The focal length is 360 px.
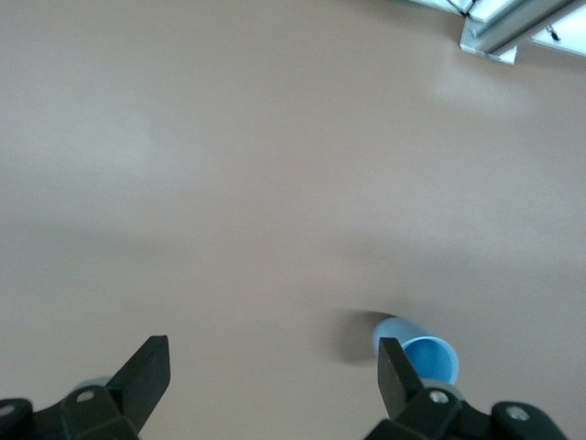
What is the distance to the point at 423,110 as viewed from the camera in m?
0.479

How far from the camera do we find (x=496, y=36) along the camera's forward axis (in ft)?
1.416

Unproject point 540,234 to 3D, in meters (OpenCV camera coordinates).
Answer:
(0.352, 0.015, 0.506)

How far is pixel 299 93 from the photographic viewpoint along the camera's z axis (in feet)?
1.522

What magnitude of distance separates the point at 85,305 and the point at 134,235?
0.114m

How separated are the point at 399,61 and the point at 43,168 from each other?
48.2cm

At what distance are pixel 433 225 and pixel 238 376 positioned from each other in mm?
341

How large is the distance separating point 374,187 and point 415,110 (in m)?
0.118

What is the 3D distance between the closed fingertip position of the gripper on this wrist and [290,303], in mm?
324

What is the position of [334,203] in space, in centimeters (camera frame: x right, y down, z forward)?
(5.2, -2.8, 47.9)

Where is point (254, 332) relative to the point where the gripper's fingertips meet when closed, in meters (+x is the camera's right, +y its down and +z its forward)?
(-0.047, 0.085, 0.320)

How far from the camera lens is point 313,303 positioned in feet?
1.599

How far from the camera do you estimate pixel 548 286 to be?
0.512 m

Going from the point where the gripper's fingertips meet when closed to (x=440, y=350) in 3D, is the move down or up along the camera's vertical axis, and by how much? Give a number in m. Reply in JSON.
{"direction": "down", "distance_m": 0.092}

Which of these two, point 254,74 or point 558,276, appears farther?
point 558,276

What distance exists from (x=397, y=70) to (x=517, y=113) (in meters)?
0.181

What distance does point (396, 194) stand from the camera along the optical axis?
485mm

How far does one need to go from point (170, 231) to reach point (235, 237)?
85mm

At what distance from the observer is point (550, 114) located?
1.618 feet

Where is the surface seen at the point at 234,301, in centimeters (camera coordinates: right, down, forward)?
(-8.2, 10.4, 47.9)

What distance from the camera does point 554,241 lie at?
1.667ft

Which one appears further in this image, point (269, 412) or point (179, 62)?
point (269, 412)

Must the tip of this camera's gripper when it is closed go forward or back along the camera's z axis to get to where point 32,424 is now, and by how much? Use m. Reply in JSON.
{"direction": "back", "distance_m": 0.063}

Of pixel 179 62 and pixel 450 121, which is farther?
pixel 450 121

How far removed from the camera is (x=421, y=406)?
10.3 centimetres
